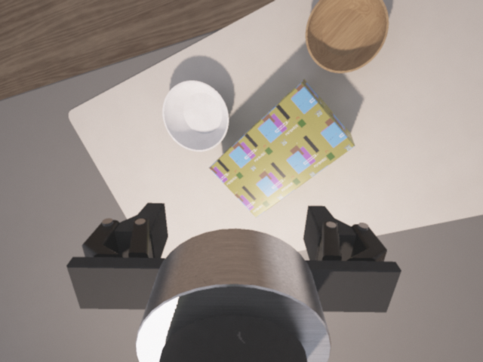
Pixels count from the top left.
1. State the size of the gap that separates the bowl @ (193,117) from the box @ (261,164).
about 0.6 inches
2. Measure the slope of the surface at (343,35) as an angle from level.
about 0 degrees
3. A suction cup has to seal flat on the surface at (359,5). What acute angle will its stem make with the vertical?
about 39 degrees
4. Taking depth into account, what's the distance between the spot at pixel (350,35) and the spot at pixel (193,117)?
about 9.2 inches
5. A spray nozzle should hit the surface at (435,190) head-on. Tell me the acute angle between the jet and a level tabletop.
about 90 degrees
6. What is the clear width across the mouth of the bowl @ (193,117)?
about 3.7 inches
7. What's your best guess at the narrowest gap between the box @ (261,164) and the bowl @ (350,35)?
about 1.0 inches
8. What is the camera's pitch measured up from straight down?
about 27 degrees
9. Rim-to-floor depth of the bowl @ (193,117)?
about 1.2 inches
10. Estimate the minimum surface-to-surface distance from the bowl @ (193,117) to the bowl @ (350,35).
about 4.7 inches
